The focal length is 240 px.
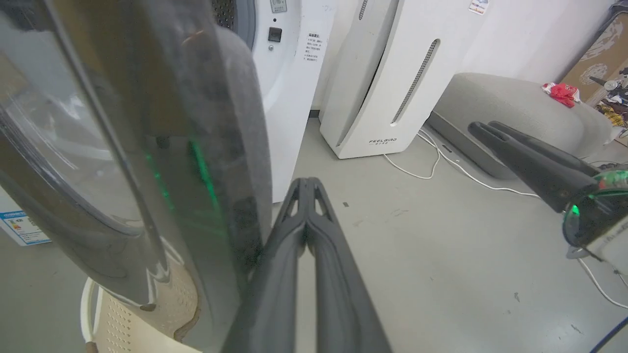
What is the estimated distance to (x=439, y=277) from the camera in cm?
69.3

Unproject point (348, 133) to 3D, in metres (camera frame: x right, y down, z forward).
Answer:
(0.139, -0.138, 0.912)

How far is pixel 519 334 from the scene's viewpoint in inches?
23.95

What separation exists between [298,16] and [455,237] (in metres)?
0.832

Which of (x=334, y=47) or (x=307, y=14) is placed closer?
(x=307, y=14)

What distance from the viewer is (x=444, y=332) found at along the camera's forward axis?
579 millimetres

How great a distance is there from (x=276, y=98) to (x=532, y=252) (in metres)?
1.059

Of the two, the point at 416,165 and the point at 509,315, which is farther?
the point at 416,165

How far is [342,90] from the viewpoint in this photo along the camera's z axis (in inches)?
36.57

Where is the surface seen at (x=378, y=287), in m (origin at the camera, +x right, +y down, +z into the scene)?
(0.176, 0.309, 0.629)

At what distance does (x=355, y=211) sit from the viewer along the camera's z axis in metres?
0.809

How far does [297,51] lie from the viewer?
0.428 meters

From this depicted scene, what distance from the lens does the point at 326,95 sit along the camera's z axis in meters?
1.116

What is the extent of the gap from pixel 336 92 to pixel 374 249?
61.0 cm

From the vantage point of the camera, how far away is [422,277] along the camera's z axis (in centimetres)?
67.8

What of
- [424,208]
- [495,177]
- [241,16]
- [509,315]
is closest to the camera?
[241,16]

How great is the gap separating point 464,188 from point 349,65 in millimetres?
730

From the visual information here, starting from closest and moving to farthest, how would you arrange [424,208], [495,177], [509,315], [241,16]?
1. [241,16]
2. [509,315]
3. [424,208]
4. [495,177]

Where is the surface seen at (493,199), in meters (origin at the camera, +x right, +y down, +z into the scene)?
(0.802, 0.131, 1.033)

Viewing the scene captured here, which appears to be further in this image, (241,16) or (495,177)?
(495,177)

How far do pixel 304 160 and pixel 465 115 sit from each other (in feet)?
3.146

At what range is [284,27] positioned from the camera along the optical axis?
15.93 inches

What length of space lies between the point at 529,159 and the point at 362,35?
0.780m
